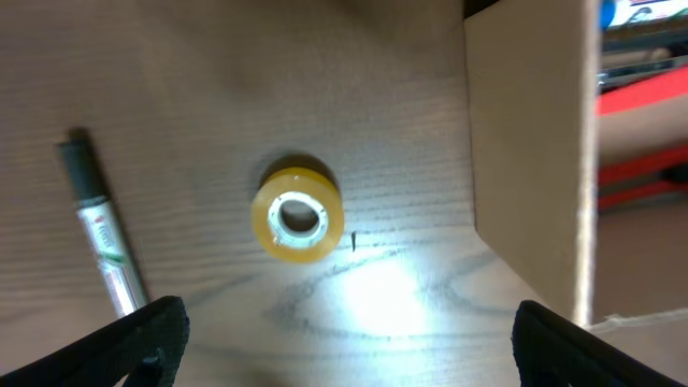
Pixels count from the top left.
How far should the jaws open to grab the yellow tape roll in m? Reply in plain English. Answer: The physical width of the yellow tape roll comes out to 0.05 m.
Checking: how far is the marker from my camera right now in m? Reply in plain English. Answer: Seen from the camera, the marker lies at a depth of 0.20 m.
